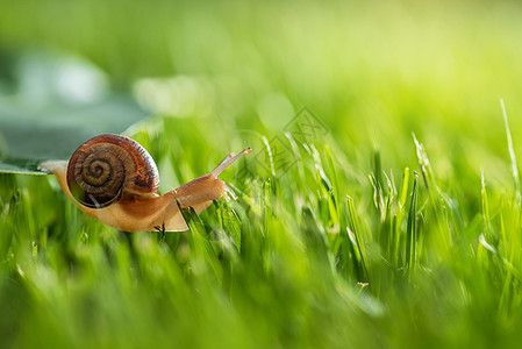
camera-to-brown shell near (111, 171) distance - 182 mm
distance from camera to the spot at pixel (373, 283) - 157 mm
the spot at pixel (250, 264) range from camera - 158 mm
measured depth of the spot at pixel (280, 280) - 151 mm
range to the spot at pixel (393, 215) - 166 mm
